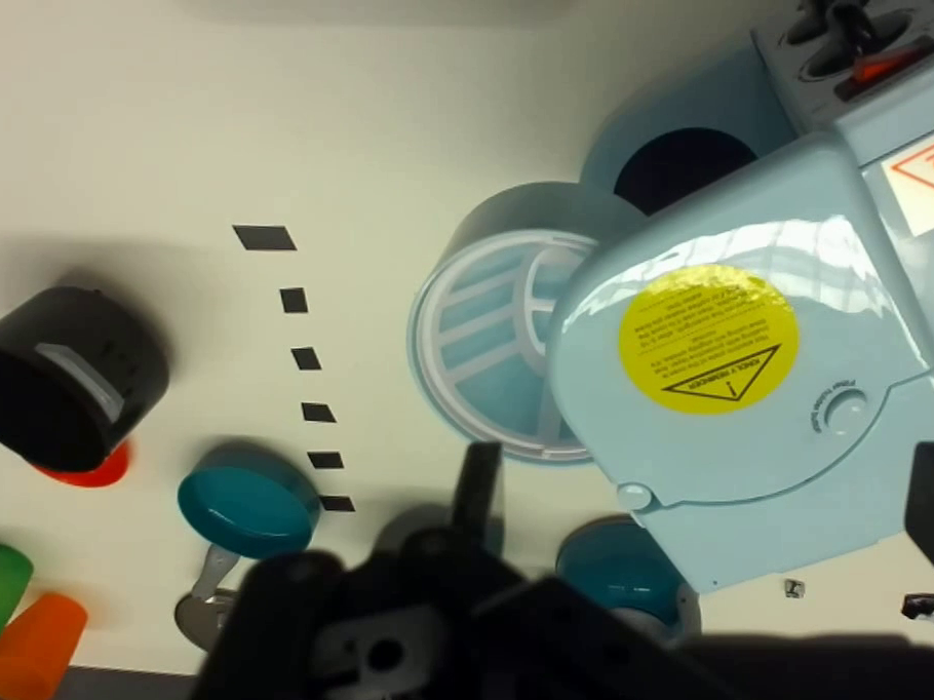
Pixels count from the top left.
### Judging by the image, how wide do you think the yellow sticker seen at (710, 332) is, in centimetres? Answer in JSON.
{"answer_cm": 6.4}

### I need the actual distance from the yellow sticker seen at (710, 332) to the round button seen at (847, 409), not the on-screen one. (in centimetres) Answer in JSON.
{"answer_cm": 6.1}

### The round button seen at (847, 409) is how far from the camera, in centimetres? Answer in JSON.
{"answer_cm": 28.1}

